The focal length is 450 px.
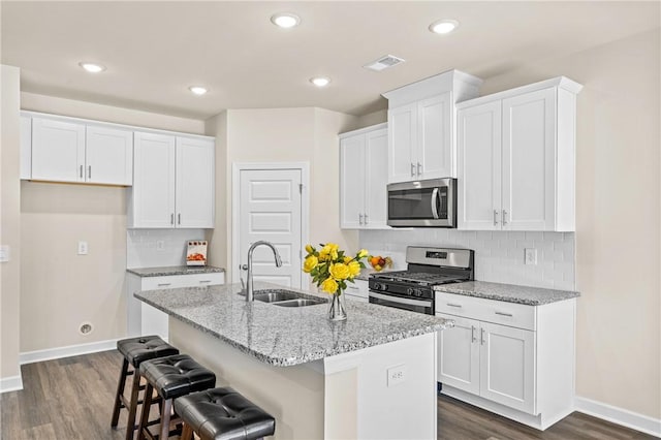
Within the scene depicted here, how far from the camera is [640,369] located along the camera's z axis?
3.00 m

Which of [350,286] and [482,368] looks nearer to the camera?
[482,368]

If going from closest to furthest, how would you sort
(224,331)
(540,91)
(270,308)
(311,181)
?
1. (224,331)
2. (270,308)
3. (540,91)
4. (311,181)

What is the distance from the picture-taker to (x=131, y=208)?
478cm

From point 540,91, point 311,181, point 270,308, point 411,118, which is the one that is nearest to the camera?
point 270,308

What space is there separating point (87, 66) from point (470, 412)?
13.2ft

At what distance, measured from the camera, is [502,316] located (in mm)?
3125

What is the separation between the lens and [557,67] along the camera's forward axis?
3.44 metres

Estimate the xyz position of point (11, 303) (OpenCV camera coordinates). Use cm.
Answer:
(-260, 68, 365)

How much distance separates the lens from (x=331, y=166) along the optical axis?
198 inches

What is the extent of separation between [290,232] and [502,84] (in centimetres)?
254

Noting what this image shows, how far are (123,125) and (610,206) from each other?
4507mm

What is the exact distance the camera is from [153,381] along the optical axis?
2.31 m

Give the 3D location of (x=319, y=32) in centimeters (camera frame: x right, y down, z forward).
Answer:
(-7, -125, 299)

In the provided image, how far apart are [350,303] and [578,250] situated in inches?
71.7

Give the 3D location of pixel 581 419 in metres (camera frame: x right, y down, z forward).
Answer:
(1.77, 1.41, 3.15)

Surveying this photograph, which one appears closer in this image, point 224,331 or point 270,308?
point 224,331

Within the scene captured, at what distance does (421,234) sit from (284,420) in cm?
272

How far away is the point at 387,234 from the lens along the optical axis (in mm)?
4840

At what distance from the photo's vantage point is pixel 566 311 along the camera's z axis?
3.23 meters

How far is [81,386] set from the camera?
3740 millimetres

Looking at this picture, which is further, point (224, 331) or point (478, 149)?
point (478, 149)

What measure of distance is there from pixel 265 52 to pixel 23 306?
3.43m
